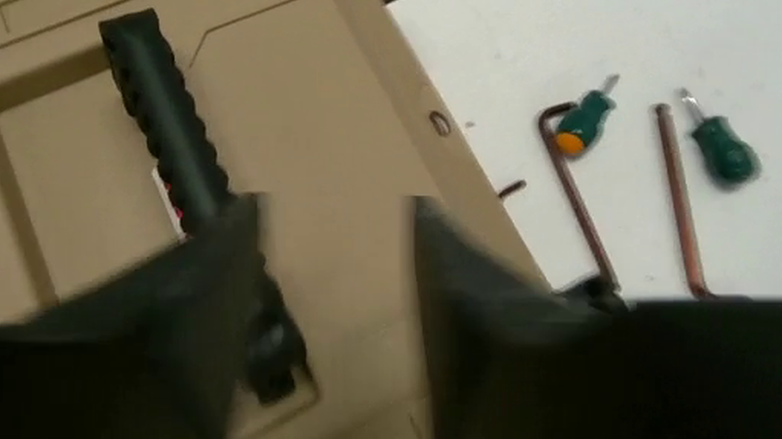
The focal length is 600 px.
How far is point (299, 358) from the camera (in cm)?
20.4
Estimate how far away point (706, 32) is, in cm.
57.3
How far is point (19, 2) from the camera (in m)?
0.26
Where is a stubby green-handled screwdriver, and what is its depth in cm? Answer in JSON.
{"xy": [729, 158], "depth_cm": 49.7}
